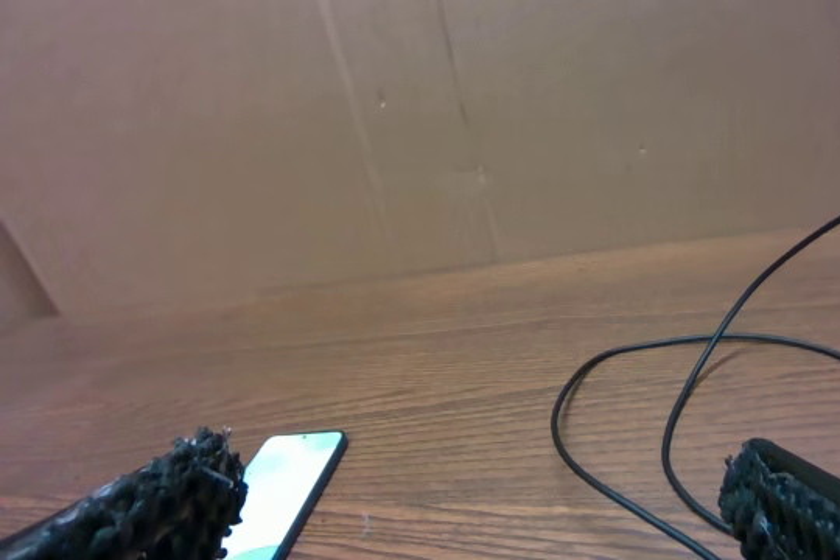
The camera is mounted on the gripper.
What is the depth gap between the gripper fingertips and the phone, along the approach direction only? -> About 0.213 m.
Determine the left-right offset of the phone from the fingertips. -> Left by 0.154 m.
